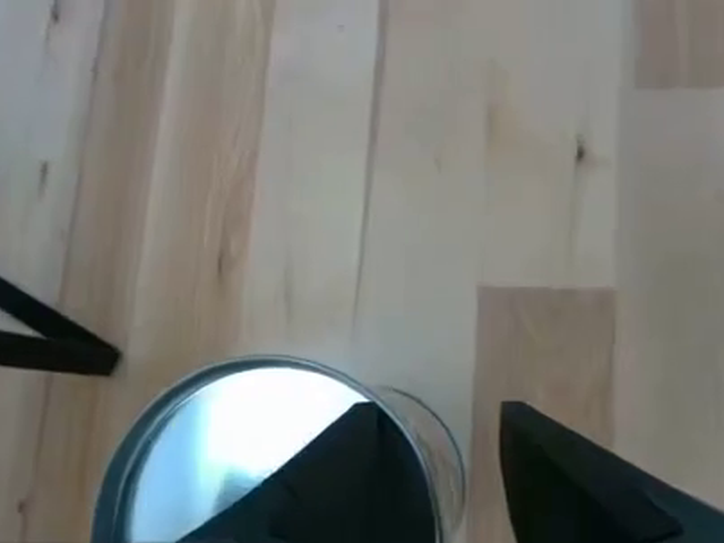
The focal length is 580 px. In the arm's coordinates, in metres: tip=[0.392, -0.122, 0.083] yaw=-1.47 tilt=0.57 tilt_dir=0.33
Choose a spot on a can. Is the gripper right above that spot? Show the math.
Can: at (301, 393)
Where the gripper would land: (451, 437)
Error right in the picture ≈ -0.026 m
Error up in the picture ≈ 0.007 m
Picture right, in the arm's axes = (cos(yaw), sin(yaw)) = (cos(-1.47), sin(-1.47)) = (0.101, -0.995)
Picture up, in the arm's axes = (-sin(yaw), cos(yaw)) = (0.995, 0.101)
Move = error right × picture right + error up × picture up = -0.026 × (0.101, -0.995) + 0.007 × (0.995, 0.101) = (0.004, 0.027) m
New position = tip + move = (0.392, -0.122) + (0.004, 0.027) = (0.396, -0.095) m
Length of the move = √(0.004² + 0.027²) = 0.027 m
Lined up (within 0.02 m)? 0.027 ≥ 0.02, so no
